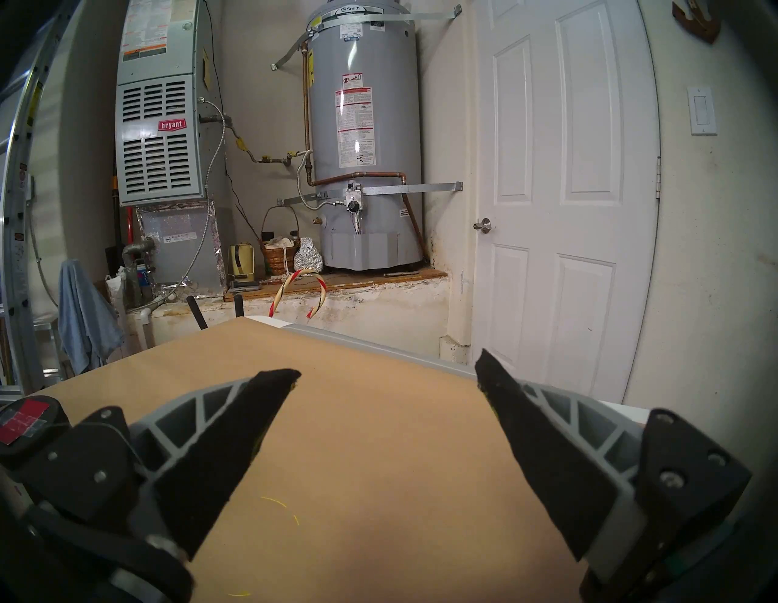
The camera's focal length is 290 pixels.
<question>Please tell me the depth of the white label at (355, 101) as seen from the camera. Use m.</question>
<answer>It's roughly 1.378 metres from the lens.</answer>
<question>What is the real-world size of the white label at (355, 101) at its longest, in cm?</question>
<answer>Approximately 38.6 centimetres.</answer>
